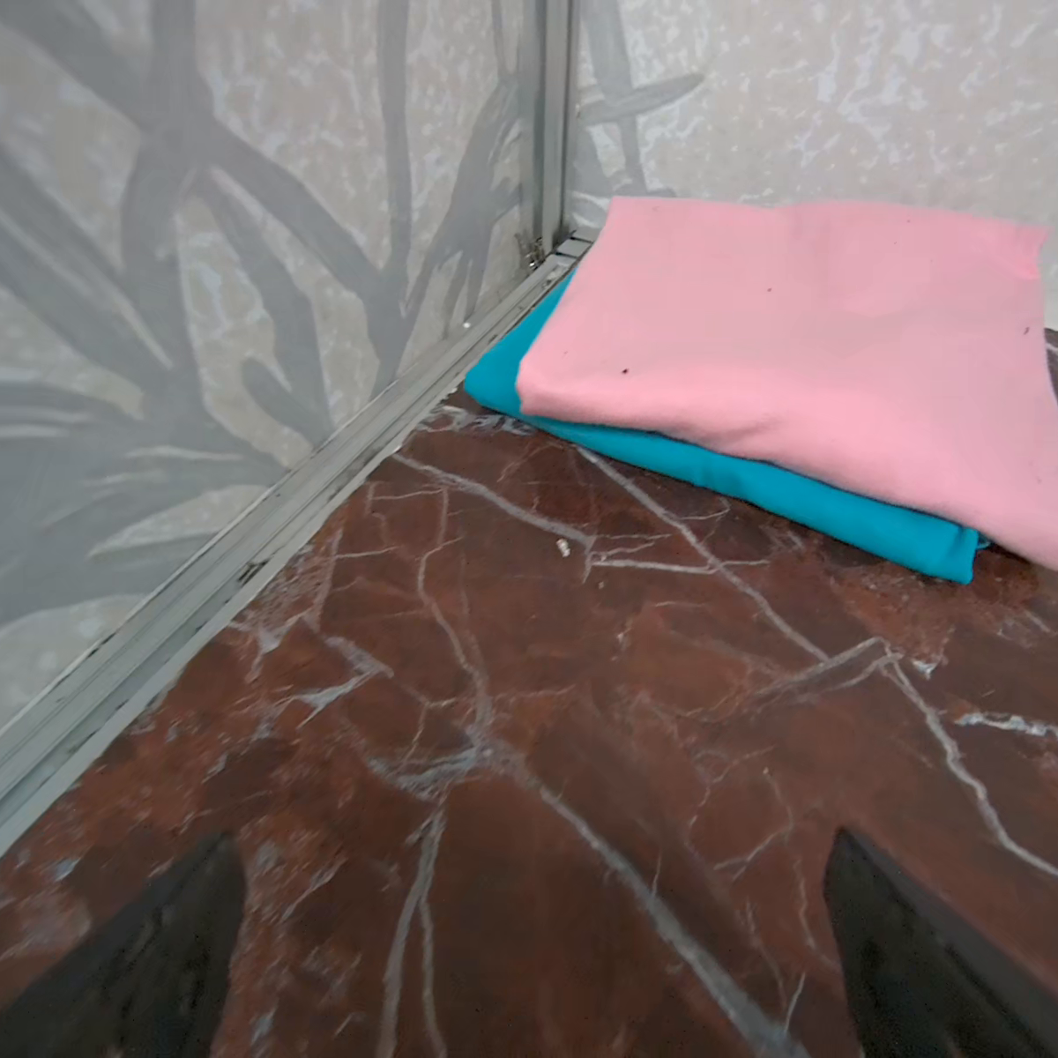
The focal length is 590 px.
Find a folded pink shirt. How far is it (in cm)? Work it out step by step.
Position in the image: (807, 367)
Opposite edges: (583, 261), (1057, 402)
Apparent size = √((1057 - 583)² + (402 - 261)²) = 495 px
Physical size ≈ 22.9 cm
Distance from the camera = focal length · physical size / apparent size = 590 · 22.9 / 495 = 27.3 cm
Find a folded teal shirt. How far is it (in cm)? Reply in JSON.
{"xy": [770, 481], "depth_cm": 25.3}
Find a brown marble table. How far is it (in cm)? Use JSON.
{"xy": [604, 715], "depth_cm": 20.2}
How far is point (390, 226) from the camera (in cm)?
36.0
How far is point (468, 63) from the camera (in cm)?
37.5
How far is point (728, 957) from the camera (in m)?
0.157
